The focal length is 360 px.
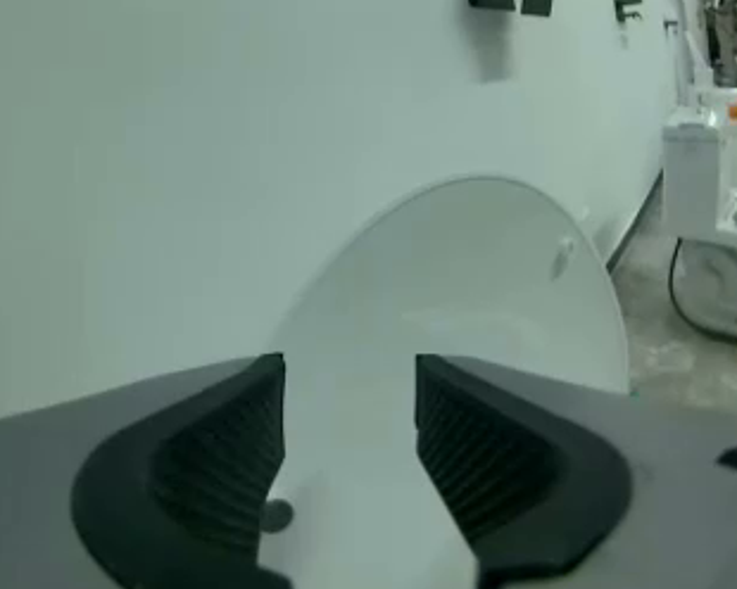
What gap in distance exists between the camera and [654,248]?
142.5cm

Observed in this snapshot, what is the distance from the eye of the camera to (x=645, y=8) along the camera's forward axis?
50.92 inches

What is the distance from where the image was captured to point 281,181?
0.39 m

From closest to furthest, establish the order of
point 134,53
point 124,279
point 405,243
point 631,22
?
point 405,243 → point 134,53 → point 124,279 → point 631,22

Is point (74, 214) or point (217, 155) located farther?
point (217, 155)

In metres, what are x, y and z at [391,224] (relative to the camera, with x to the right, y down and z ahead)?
(0.011, -0.032, 0.166)

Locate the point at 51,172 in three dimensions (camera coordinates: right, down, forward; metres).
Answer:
(-0.288, -0.090, 0.245)

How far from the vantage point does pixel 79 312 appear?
303 mm

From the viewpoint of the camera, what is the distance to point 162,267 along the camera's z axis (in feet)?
1.12

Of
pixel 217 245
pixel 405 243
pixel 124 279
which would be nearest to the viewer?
pixel 405 243

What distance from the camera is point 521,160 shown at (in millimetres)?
701

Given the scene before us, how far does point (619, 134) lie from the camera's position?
114.3 centimetres

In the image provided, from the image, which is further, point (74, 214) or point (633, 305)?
point (633, 305)

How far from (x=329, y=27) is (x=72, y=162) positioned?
33.2 cm

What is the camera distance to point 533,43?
636mm

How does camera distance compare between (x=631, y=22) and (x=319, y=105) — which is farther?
(x=631, y=22)

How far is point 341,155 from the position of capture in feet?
1.41

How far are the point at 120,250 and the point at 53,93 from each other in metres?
0.16

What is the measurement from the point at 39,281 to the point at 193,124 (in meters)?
0.22

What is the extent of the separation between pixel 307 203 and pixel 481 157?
14.39 inches

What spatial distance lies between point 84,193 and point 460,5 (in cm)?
62.6

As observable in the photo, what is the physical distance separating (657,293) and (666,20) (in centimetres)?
232.8

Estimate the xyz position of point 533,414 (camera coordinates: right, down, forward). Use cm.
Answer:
(3.6, 2.8, 8.0)
